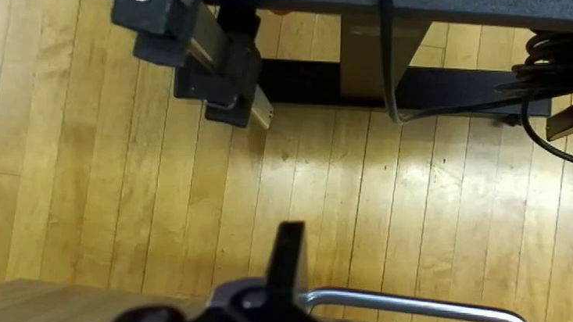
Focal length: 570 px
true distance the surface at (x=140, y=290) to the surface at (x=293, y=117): 0.394 metres.
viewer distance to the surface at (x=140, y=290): 1.003 metres.
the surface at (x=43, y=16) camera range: 1.048 metres.
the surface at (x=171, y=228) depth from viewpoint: 1.005 metres.
